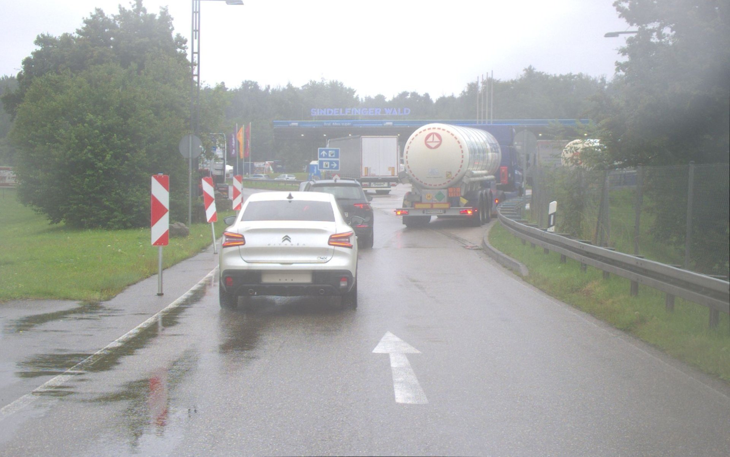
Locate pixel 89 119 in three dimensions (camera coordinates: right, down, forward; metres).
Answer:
(-8.59, -3.25, 40.91)

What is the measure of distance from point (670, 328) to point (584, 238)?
9.74 meters

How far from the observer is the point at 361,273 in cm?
1581

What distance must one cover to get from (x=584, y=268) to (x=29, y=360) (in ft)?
51.6

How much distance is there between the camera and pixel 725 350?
12364 mm

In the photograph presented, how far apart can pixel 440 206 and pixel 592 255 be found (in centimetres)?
1750

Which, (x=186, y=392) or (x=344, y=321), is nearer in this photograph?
(x=344, y=321)

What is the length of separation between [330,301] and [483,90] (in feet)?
83.6

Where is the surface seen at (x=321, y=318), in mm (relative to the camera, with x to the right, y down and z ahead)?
(-498, 1125, 15630)

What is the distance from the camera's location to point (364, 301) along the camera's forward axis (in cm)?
1564

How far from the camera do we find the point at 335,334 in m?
15.5

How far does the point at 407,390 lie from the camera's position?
1031 centimetres

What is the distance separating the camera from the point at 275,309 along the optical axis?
1556 cm

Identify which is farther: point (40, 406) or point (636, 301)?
point (636, 301)

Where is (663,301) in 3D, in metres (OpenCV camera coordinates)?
(3.94, 1.01, 17.06)

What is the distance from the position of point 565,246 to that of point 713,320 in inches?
323

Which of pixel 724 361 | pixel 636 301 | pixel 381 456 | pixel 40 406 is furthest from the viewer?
pixel 636 301

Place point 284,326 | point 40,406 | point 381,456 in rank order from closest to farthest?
point 381,456
point 40,406
point 284,326

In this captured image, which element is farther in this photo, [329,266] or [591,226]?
[591,226]

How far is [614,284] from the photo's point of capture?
1912cm

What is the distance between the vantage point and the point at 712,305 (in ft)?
42.7

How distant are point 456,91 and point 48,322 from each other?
32.9 m

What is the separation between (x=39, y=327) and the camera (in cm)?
840
